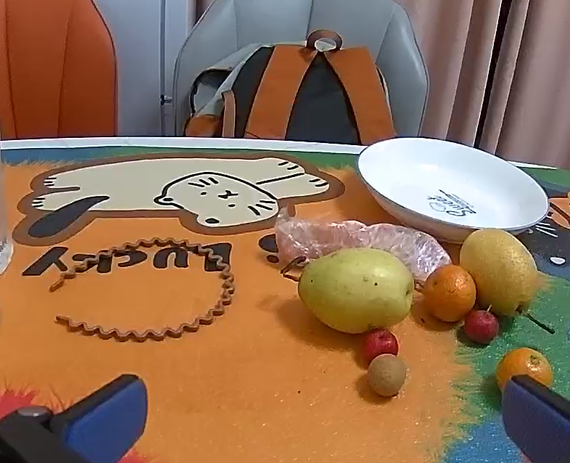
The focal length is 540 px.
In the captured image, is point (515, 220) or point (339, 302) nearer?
point (339, 302)

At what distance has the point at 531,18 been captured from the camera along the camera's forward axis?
1583mm

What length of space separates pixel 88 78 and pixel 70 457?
1.102 m

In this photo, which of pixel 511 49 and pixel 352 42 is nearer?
pixel 352 42

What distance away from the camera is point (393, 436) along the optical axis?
30.8 centimetres

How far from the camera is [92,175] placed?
22.52 inches

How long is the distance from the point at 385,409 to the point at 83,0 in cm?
105.3

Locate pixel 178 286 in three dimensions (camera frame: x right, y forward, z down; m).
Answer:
(-0.085, 0.420, 0.043)

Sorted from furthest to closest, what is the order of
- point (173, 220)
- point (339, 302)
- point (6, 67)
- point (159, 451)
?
point (6, 67) > point (173, 220) > point (339, 302) > point (159, 451)

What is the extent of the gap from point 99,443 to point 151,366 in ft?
0.804

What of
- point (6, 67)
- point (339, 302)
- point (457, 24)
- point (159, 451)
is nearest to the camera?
point (159, 451)

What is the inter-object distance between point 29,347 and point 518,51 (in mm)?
1747

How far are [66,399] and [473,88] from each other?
1698 millimetres

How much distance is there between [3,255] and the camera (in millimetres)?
415

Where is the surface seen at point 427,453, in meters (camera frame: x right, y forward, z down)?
(0.084, 0.297, 0.133)

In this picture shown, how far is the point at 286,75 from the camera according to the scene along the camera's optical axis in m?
0.912

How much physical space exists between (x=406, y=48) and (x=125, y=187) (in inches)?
24.84

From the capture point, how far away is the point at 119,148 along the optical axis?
25.01 inches

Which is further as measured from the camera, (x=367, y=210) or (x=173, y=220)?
(x=367, y=210)

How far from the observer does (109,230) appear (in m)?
0.481

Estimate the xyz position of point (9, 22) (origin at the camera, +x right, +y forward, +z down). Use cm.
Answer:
(-59.8, 98.8, -44.7)

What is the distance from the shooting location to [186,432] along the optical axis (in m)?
0.302

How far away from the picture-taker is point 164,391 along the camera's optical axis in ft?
1.076
